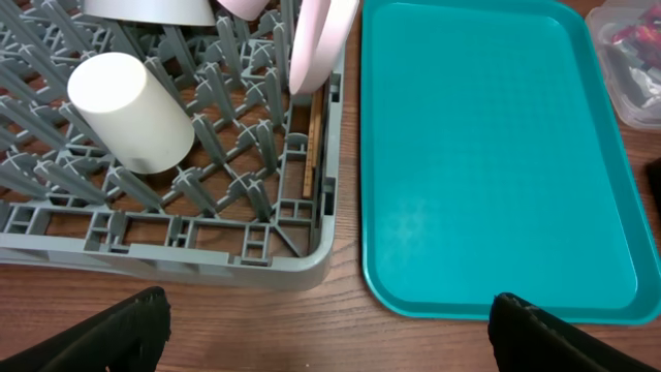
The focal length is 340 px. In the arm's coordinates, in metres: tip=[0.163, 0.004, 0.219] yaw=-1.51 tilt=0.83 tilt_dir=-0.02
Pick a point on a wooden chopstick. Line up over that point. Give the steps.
Wooden chopstick: pixel (313, 145)
Spot straight below the gripper: (309, 313)
Error right in the picture: about -0.002 m
Error up in the picture: about 0.156 m
Picture right, in the arm's axes = (cos(yaw), sin(yaw)) = (cos(-1.51), sin(-1.51)) = (0.061, -0.998)
Picture up, in the arm's axes = (-sin(yaw), cos(yaw)) = (0.998, 0.061)
Move = error right * picture right + error up * picture up = -0.002 * (0.061, -0.998) + 0.156 * (0.998, 0.061) = (0.156, 0.012) m
Goal = tip + move = (0.163, 0.004) + (0.156, 0.012) = (0.319, 0.016) m
Distance to move = sqrt(0.156^2 + 0.012^2) = 0.156 m
Lined up before the move (within 0.02 m)? 0.156 >= 0.02, so no
